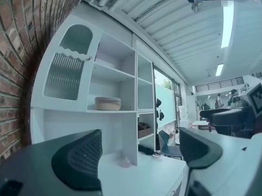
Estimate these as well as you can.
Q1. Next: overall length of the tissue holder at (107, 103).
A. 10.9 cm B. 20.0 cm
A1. B.

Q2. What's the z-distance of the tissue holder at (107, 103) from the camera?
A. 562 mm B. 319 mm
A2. A.

